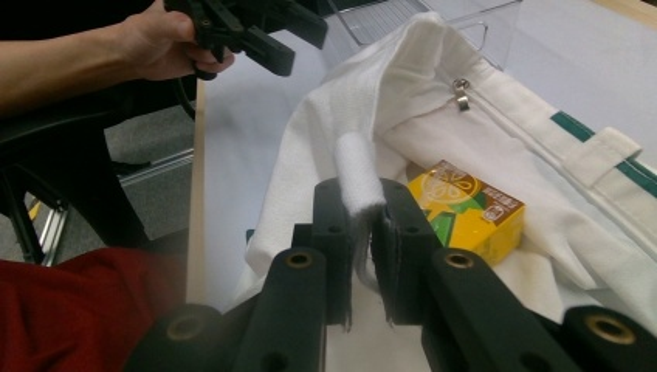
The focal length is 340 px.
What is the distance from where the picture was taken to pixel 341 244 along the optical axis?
0.077m

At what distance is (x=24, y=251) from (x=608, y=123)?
63.41 inches

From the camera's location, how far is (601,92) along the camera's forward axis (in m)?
0.318

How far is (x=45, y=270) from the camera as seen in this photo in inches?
14.00

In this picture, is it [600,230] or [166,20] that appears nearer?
[600,230]

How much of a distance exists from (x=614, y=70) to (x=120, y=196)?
2.058ft

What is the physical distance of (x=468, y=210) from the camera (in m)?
0.201

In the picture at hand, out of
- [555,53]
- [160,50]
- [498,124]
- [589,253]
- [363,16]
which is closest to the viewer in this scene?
[589,253]

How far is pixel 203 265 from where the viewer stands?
10.85 inches

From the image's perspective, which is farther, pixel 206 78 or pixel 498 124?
pixel 206 78

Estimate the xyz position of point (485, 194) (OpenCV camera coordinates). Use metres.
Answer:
(0.097, 0.005, 0.206)

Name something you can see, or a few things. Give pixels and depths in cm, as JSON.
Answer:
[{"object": "small yellow carton", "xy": [465, 210], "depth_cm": 20.2}]

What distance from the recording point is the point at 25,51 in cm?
35.0

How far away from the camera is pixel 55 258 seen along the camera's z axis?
125.0 cm

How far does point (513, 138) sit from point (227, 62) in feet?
0.903

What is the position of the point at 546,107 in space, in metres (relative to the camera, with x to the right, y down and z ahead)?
(0.148, -0.053, 0.227)

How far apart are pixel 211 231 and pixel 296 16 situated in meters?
0.201

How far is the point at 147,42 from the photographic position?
314 mm
